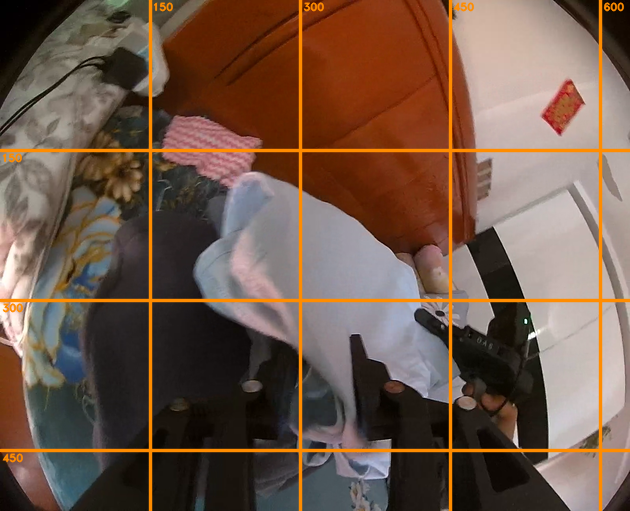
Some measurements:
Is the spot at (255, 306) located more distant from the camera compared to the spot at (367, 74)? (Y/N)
N
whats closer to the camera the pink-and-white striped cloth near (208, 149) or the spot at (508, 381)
the spot at (508, 381)
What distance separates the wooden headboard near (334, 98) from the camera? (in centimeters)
38.8 cm
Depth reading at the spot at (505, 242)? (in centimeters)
150.2 cm
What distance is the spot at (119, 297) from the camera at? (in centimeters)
9.7 cm
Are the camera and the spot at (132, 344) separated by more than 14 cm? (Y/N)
N
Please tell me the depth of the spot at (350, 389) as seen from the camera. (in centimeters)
8.6 cm
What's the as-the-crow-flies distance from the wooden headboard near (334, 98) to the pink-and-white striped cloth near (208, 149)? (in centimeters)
26.3 cm
